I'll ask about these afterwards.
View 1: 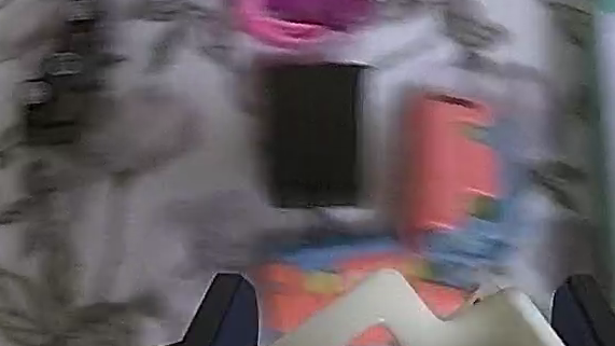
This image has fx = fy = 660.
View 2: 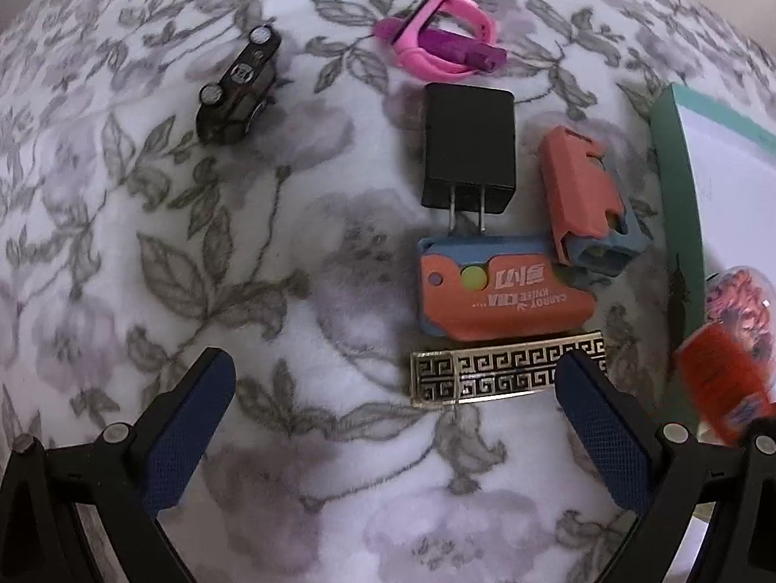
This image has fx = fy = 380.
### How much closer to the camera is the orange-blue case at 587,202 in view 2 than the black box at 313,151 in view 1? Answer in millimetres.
115mm

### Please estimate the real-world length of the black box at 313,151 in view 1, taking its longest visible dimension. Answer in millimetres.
58mm

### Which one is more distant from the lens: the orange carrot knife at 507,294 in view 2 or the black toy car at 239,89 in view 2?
the black toy car

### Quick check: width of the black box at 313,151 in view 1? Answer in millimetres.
41mm

